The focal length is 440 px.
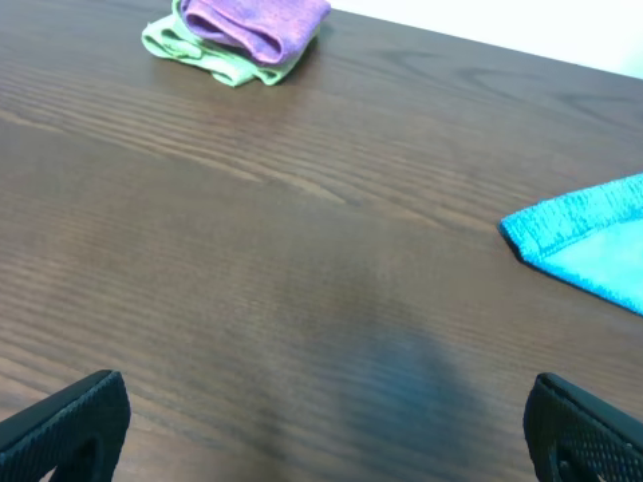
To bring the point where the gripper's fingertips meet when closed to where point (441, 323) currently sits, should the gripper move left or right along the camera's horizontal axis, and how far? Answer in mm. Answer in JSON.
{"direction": "right", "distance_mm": 72}

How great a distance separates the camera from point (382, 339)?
0.809 feet

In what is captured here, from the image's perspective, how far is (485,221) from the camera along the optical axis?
0.323m

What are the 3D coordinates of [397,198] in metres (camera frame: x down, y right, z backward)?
(-0.032, 0.057, -0.326)

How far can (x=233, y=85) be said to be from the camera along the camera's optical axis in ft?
1.289

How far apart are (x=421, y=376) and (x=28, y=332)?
206 millimetres

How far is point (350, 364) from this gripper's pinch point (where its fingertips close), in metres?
0.143

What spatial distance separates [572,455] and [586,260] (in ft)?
0.837

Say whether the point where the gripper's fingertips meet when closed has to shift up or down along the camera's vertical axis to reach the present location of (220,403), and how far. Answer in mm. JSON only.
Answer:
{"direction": "down", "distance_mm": 45}

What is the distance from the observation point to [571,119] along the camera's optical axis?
444 millimetres

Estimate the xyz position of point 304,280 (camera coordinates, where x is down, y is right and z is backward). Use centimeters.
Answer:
(2.4, -1.0, -26.6)

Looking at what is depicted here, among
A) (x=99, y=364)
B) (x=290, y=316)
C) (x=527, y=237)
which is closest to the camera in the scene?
(x=99, y=364)

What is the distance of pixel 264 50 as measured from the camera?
373 mm

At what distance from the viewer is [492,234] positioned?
0.315m

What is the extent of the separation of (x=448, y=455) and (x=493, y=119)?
0.324 metres

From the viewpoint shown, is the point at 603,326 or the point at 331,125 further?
the point at 331,125

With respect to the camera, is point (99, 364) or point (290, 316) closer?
point (99, 364)

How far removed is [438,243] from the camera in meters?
0.302

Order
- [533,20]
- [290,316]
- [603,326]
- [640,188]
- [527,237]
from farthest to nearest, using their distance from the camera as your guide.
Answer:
1. [533,20]
2. [640,188]
3. [527,237]
4. [603,326]
5. [290,316]

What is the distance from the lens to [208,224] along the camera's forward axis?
0.937ft

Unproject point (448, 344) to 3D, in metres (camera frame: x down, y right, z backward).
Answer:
(0.060, 0.073, -0.250)

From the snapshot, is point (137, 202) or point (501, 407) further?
point (137, 202)

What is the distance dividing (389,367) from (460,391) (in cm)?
4.0

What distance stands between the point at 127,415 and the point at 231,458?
11.4 cm

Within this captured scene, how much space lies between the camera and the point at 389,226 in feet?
1.003

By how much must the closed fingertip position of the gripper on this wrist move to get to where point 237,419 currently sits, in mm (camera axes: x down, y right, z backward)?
(52, -39, -112)
